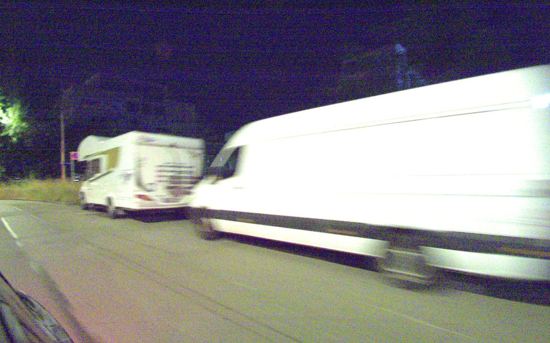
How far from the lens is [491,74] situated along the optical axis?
332 cm

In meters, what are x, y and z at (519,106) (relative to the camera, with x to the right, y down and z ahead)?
(2.58, -0.67, 3.09)

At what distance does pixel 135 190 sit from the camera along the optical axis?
8439mm

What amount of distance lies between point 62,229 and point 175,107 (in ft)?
177

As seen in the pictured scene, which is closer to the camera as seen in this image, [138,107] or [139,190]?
[139,190]

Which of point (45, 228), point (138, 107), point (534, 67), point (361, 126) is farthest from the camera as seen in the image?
point (138, 107)

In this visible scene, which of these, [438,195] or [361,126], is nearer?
[438,195]

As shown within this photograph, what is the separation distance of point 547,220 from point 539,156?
0.62 m

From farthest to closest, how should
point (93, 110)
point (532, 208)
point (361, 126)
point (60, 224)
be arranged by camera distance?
point (93, 110)
point (60, 224)
point (361, 126)
point (532, 208)

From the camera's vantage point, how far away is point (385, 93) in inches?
163

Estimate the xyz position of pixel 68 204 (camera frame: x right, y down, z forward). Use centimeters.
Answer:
(-1030, 161, 1441)

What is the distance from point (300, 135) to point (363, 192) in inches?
58.5

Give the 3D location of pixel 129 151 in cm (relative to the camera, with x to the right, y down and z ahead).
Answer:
(-441, -59, 878)

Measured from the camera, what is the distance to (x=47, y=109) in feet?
99.3

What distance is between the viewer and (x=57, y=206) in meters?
13.7

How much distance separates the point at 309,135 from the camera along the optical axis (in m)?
4.84

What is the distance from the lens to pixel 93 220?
923 cm

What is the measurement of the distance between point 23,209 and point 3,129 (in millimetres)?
19673

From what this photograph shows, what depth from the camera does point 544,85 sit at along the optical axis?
3004mm

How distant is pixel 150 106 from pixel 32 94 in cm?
2956

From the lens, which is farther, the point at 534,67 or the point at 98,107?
the point at 98,107

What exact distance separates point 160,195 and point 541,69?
8.85 metres

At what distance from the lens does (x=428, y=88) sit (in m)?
3.76
